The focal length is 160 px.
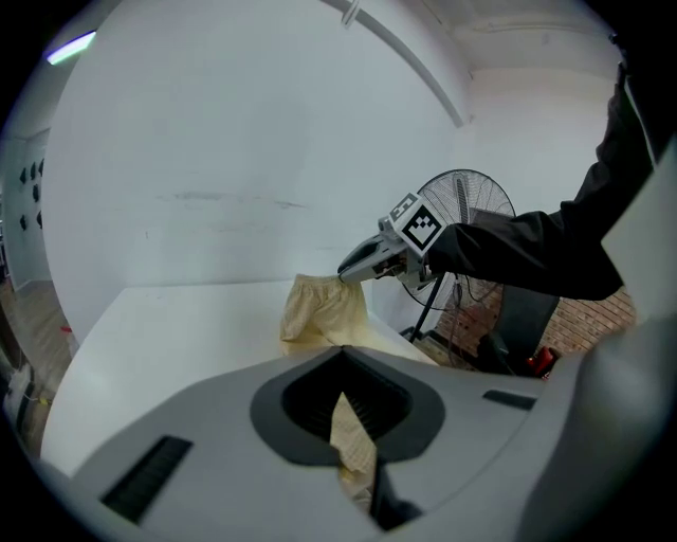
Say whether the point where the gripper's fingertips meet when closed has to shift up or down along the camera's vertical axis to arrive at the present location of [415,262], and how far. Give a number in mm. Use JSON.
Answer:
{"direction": "up", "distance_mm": 67}

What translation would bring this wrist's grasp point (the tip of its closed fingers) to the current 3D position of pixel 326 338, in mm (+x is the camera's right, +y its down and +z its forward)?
(-39, 102, 236)

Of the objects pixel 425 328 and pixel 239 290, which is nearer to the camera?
pixel 239 290

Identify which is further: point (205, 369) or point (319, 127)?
point (319, 127)

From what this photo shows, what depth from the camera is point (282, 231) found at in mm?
539

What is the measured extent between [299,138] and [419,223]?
1.680ft

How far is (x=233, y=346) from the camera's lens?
27.9 centimetres

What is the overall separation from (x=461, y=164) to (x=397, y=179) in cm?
91.7

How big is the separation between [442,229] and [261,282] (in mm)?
572

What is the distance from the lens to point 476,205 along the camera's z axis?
2.143ft

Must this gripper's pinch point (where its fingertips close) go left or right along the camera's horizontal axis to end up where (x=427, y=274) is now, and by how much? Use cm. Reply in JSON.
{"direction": "right", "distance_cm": 16.5}

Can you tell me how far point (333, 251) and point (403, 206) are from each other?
1.542ft

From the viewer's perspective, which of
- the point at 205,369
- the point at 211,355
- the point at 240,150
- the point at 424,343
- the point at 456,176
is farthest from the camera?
the point at 424,343

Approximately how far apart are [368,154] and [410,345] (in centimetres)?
74.6

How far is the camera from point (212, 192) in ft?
1.218

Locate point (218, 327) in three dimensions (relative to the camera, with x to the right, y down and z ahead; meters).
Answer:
(-0.286, 0.136, 0.311)

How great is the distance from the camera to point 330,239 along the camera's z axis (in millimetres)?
659

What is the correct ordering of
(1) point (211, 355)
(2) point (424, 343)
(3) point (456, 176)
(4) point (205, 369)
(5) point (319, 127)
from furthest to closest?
(2) point (424, 343)
(3) point (456, 176)
(5) point (319, 127)
(1) point (211, 355)
(4) point (205, 369)

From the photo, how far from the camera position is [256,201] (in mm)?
456

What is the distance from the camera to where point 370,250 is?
0.314 m

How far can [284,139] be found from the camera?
16.53 inches

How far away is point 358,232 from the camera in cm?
72.7

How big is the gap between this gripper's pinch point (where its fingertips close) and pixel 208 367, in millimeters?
299

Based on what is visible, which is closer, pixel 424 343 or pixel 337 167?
pixel 337 167

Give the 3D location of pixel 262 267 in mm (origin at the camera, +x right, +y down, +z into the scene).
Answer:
(-278, -10, 543)

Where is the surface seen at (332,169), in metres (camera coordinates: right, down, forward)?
(-0.028, -0.384, 0.552)

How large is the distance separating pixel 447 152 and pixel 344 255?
3.872ft
